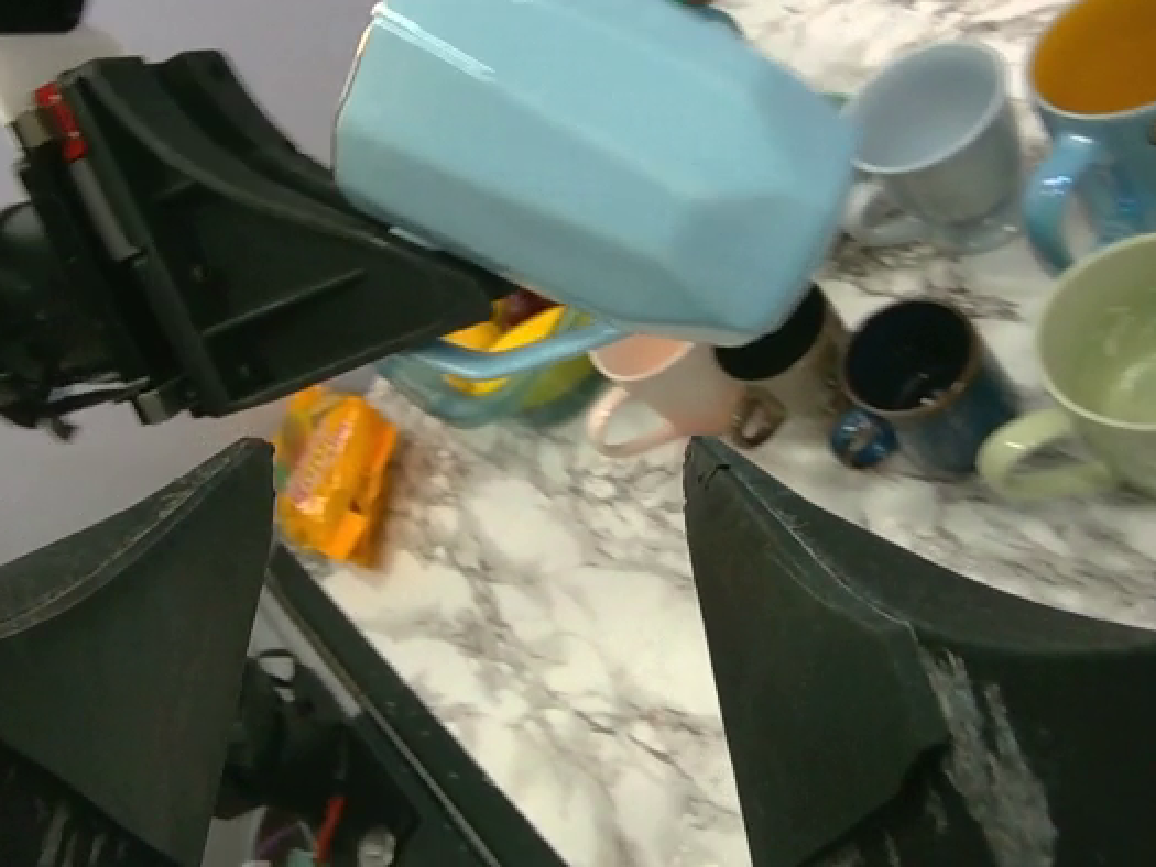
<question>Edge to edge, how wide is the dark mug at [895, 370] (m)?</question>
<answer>That'd be about 0.079 m.</answer>
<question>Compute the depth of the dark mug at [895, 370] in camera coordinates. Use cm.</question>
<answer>Maybe 44.0 cm.</answer>
